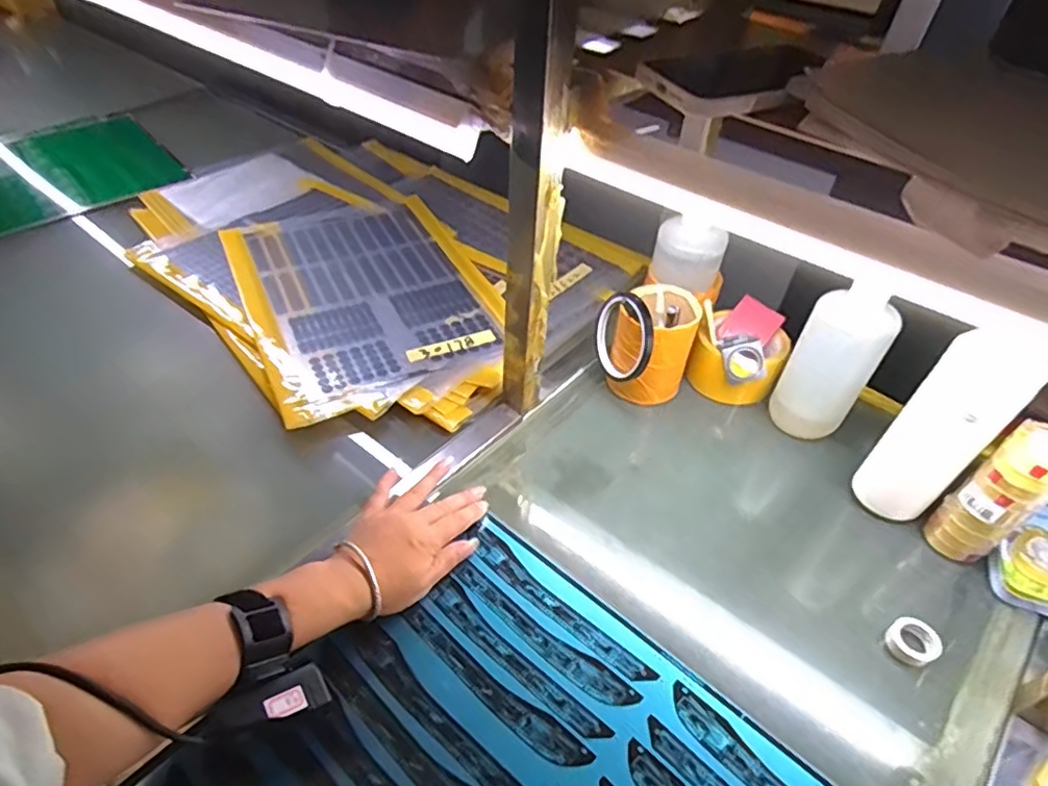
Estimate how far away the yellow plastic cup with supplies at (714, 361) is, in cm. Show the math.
Edges: (692, 344), (778, 376)
Real span ≈ 10.3 cm
Span in pixels = √((778 - 692)² + (376 - 344)²) = 92 px
Focal length ≈ 600 px
Depth = focal length × real span / span in pixels = 600 × 10.3 / 92 = 67.2 cm
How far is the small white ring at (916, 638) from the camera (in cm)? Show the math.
Edges: (888, 626), (937, 659)
Real span ≈ 4.8 cm
Span in pixels = √((937 - 888)² + (659 - 626)²) = 59 px
Depth = focal length × real span / span in pixels = 600 × 4.8 / 59 = 48.8 cm
